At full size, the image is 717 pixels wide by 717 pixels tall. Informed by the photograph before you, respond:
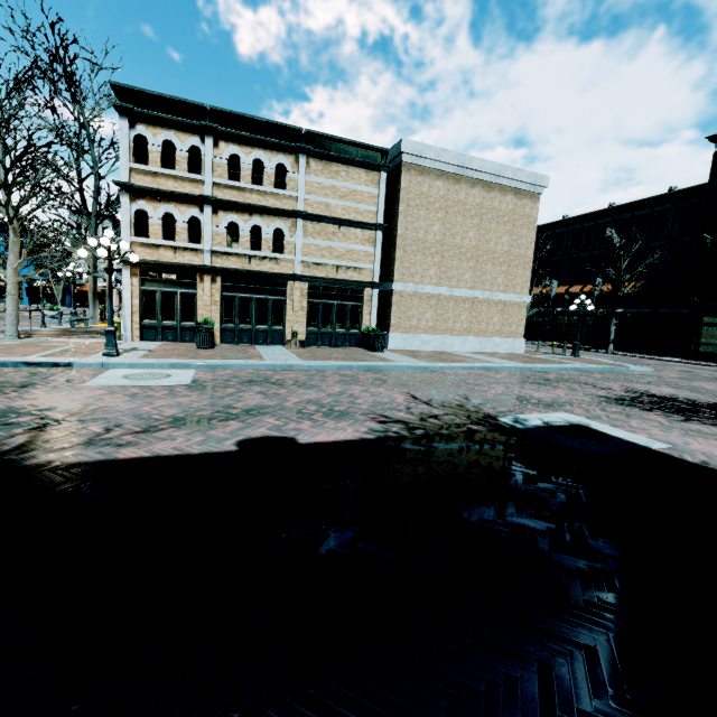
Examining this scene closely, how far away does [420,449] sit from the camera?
5.16 m

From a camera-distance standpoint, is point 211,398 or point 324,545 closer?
point 324,545

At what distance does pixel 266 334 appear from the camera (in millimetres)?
17016

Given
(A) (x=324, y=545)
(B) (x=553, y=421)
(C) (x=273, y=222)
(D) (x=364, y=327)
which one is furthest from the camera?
(D) (x=364, y=327)

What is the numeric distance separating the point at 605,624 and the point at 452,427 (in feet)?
13.3

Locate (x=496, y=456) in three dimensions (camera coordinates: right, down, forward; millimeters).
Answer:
(1963, 1391, 5086)

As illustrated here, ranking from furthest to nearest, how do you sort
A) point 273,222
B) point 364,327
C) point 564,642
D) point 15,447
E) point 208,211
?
point 364,327 → point 273,222 → point 208,211 → point 15,447 → point 564,642

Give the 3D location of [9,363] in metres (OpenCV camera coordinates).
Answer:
(-8.72, 0.13, 8.96)

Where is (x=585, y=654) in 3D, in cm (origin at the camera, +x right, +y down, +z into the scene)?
(132, 172, 208)

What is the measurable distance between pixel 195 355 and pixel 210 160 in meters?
8.60

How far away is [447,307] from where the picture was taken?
20.1m

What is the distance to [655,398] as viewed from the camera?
410 inches

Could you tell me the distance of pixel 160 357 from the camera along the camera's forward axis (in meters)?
11.3

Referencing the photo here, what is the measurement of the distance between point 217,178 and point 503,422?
15.0m

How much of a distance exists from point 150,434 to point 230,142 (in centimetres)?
1461

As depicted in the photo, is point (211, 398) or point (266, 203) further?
point (266, 203)

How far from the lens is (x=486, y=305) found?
828 inches

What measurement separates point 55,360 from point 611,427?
13.3 m

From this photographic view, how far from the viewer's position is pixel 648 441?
6.18m

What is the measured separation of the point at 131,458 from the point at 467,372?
36.7ft

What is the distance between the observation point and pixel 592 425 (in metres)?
7.03

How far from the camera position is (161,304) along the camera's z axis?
603 inches

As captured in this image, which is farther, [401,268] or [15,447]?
[401,268]
